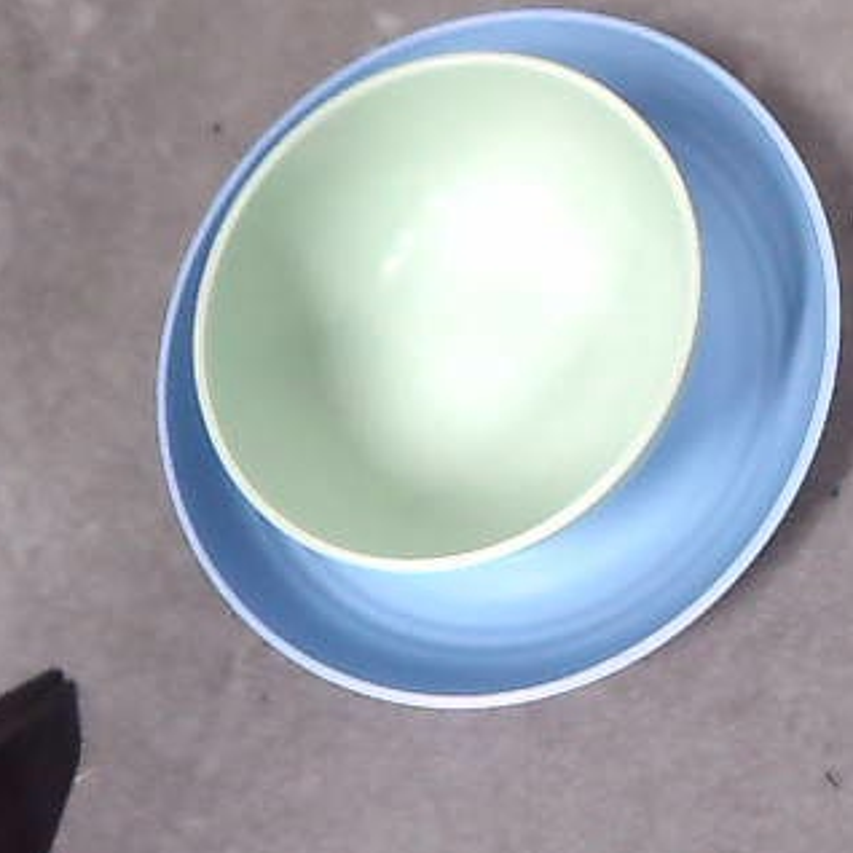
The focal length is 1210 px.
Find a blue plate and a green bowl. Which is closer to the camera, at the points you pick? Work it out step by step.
Blue plate: at (532, 623), depth ~ 32.7 cm
Green bowl: at (449, 301), depth ~ 36.2 cm
Depths: 32.7 < 36.2
Answer: blue plate
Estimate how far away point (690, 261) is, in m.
0.286
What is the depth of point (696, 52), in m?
0.335
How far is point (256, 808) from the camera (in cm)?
34.8
